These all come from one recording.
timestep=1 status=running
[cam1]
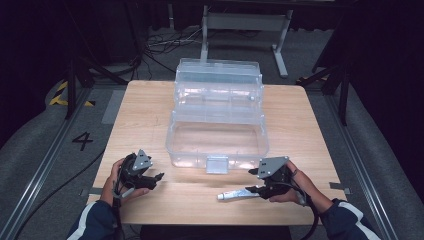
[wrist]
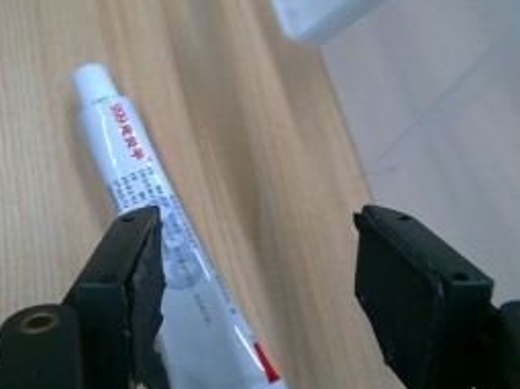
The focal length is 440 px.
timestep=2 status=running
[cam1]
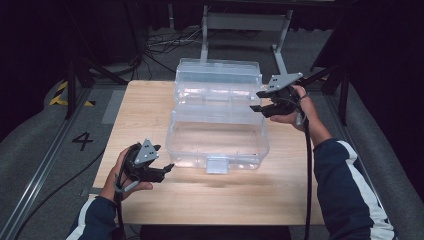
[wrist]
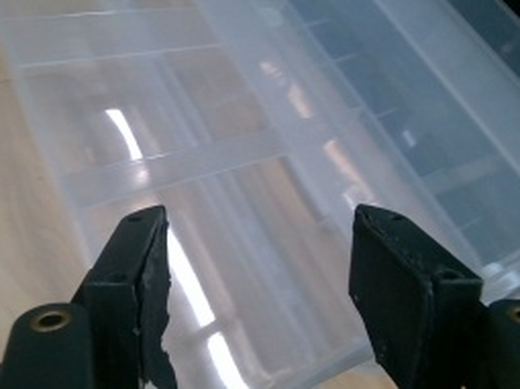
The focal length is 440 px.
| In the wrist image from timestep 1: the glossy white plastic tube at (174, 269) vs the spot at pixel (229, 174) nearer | glossy white plastic tube at (174, 269) |
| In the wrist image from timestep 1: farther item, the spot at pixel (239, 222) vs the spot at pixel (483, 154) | spot at pixel (483, 154) |
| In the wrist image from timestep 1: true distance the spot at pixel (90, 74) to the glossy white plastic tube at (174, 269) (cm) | 7.9 |
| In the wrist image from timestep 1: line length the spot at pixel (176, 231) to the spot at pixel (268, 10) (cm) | 12.2 |
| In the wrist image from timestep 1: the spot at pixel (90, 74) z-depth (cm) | 16.0 |
